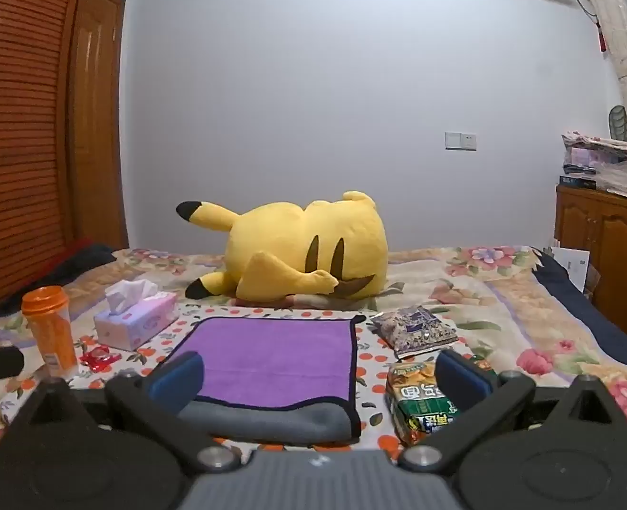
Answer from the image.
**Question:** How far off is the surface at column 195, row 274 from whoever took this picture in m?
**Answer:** 1.04 m

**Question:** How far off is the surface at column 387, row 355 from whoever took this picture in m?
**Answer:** 0.53 m

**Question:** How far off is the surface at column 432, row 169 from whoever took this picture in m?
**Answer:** 1.74 m

